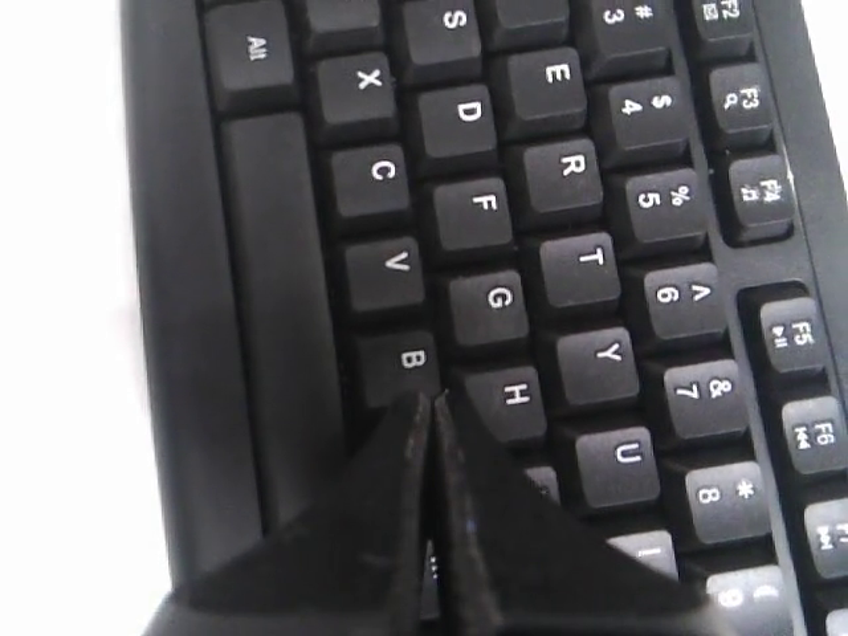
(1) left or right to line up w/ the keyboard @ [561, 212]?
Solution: right
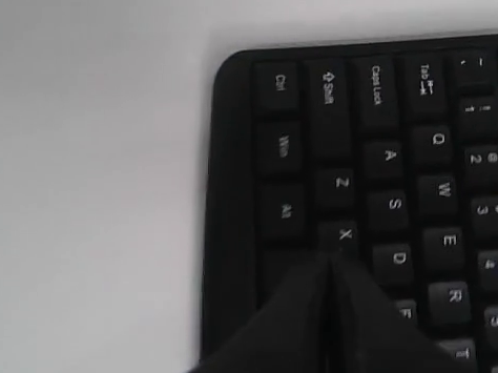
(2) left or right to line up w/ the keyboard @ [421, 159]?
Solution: right
